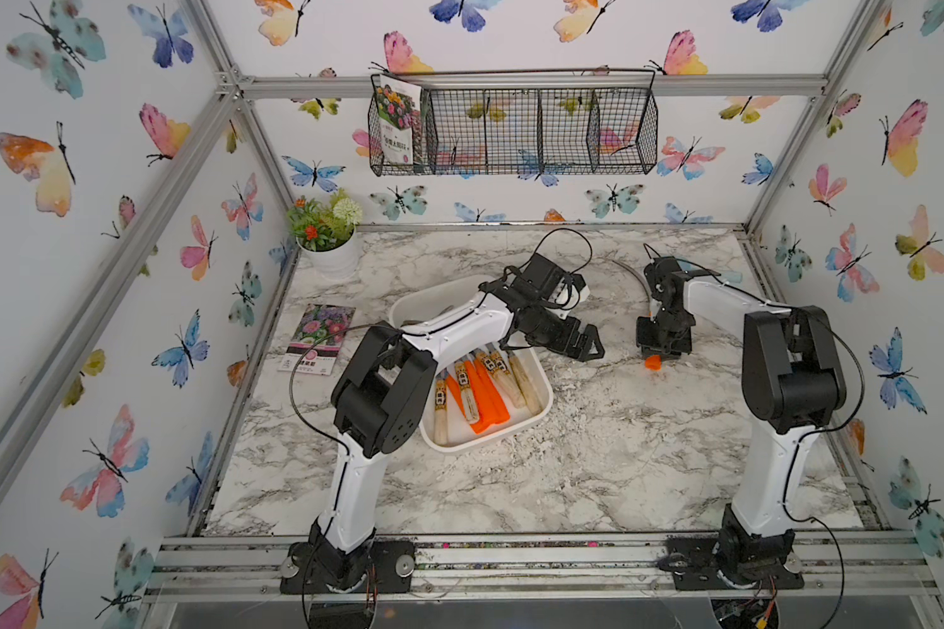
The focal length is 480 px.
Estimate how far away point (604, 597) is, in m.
0.73
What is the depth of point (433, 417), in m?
0.90
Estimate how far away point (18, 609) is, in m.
0.55
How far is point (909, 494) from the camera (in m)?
0.79
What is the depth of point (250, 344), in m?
1.05
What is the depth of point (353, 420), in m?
0.54
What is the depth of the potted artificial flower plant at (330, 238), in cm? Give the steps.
Edge pixels: (321, 201), (338, 276)
Real size: about 18.0 cm
Size in pixels = sqrt((338 - 321)^2 + (276 - 201)^2) = 77 px
Depth = focal length * real size / size in pixels = 480 * 18.0 / 77 = 112.2 cm
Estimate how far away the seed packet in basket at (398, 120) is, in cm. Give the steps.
Edge pixels: (398, 78), (398, 163)
Real size: about 15.9 cm
Size in pixels = 163 - 78 = 85 px
Depth = focal length * real size / size in pixels = 480 * 15.9 / 85 = 89.8 cm
